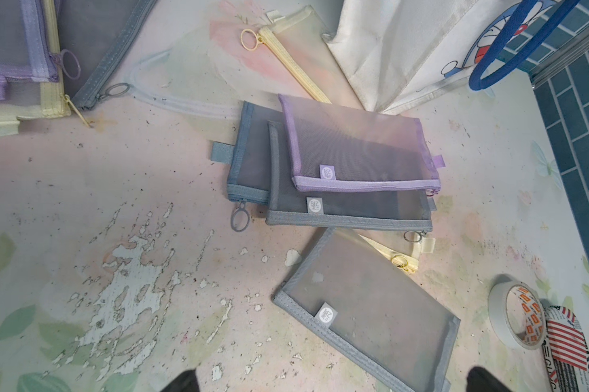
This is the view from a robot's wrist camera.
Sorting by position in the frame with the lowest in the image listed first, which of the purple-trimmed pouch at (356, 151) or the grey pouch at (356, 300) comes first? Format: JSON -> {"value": "the grey pouch"}
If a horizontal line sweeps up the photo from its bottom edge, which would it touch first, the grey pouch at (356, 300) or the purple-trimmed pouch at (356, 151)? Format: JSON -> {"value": "the grey pouch"}
